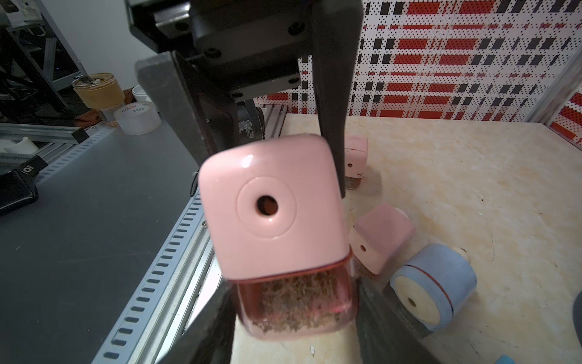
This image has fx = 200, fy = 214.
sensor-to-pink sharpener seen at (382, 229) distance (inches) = 10
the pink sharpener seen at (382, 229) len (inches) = 3
